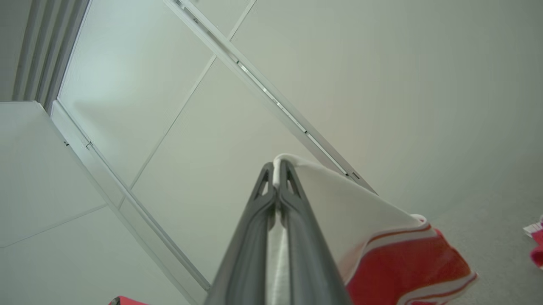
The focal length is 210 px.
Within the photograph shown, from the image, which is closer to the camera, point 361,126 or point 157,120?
point 361,126

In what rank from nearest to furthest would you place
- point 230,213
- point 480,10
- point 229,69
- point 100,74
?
point 480,10, point 229,69, point 230,213, point 100,74

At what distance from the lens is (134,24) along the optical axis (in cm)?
97.7

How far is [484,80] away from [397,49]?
0.895ft

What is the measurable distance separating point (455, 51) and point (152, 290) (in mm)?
1556

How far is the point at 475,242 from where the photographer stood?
0.346m

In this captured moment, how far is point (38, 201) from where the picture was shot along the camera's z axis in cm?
86.3

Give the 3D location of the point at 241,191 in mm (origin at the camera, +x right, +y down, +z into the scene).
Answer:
(-133, 185, 968)

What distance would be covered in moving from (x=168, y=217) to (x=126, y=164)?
390 mm

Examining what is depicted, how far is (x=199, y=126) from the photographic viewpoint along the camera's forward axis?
973mm

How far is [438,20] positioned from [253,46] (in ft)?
2.070

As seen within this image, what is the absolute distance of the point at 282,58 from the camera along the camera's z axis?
2.672ft

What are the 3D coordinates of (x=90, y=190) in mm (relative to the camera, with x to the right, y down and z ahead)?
(-952, 207, 1076)

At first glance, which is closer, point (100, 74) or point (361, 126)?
point (361, 126)

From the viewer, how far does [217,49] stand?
0.860 metres

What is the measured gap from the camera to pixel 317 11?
0.738 m

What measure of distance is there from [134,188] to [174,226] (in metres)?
0.334

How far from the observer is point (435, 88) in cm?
65.7

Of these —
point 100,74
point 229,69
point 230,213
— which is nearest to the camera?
point 229,69

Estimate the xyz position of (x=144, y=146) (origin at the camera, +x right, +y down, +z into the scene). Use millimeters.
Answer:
(-671, -26, 1103)

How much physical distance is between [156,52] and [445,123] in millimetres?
1198

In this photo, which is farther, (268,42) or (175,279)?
(175,279)

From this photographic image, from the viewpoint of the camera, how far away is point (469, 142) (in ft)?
2.125
